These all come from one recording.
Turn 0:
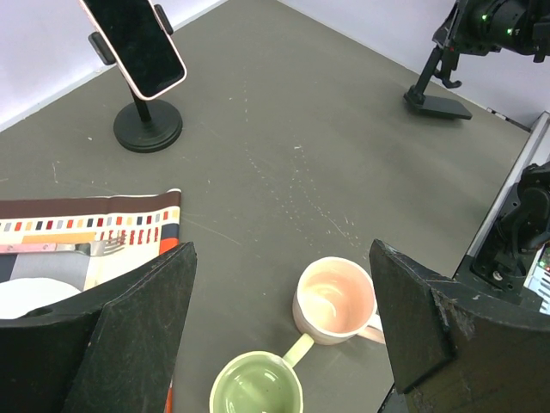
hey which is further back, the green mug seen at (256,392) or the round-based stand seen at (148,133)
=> The round-based stand.
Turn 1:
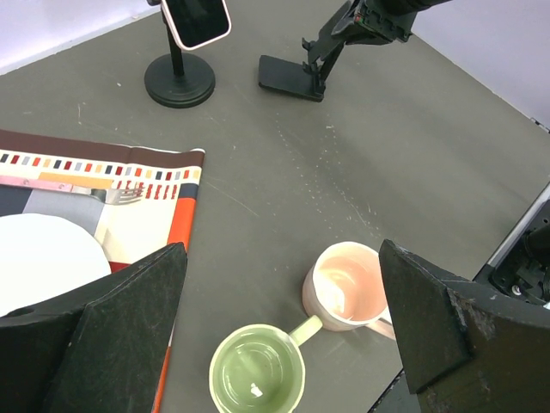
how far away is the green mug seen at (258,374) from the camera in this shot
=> About 37.3 centimetres.
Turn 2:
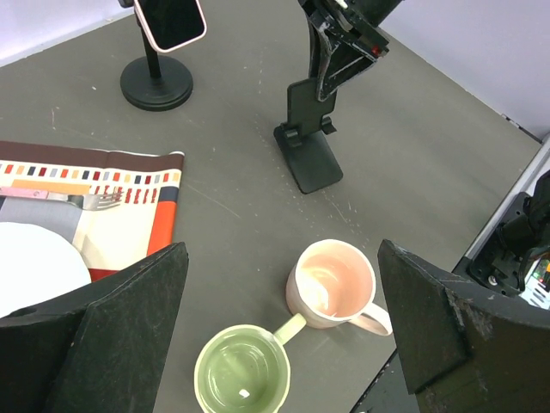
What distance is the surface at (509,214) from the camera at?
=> About 52.8 centimetres.
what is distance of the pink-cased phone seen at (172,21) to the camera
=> About 39.4 centimetres.
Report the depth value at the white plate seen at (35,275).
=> About 37.8 centimetres.
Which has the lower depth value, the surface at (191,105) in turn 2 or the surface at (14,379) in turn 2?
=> The surface at (14,379) in turn 2.
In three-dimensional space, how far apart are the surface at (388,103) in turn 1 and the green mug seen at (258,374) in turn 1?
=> About 48.2 centimetres.
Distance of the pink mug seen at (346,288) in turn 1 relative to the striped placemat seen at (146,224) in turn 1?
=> About 27.2 centimetres.
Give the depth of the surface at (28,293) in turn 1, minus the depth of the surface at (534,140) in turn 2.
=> -25.3 centimetres.
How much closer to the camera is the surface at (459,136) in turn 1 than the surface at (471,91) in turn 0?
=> 13.4 centimetres.
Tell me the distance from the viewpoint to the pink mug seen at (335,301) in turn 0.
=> About 44.2 centimetres.
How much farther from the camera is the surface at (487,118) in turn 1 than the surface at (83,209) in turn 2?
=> 17.1 centimetres.
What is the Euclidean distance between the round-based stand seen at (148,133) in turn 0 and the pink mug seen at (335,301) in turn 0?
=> About 39.3 centimetres.
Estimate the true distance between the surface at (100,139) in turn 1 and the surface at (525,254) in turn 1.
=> About 63.8 centimetres.
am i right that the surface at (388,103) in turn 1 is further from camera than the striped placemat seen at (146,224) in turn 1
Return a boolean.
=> True
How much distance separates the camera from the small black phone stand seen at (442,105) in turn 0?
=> About 62.1 centimetres.
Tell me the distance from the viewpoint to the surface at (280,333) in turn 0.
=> About 42.5 centimetres.
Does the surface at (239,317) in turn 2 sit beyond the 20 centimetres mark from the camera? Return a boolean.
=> True
